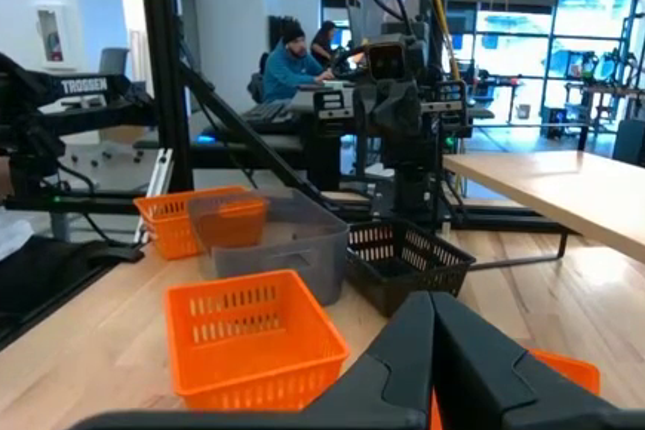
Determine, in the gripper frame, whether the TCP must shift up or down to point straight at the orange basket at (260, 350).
Down.

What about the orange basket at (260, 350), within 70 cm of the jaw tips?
Yep.

